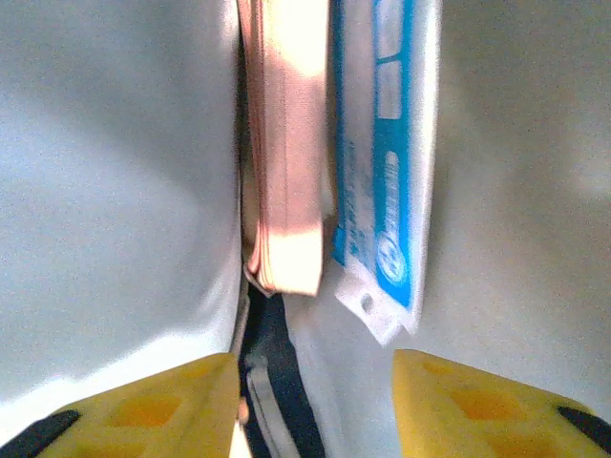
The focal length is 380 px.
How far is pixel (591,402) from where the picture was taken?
101 millimetres
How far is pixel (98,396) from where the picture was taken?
70 millimetres
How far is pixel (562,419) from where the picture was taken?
59 millimetres
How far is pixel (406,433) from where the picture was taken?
84 millimetres
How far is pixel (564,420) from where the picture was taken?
59 millimetres
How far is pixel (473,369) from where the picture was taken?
78 millimetres
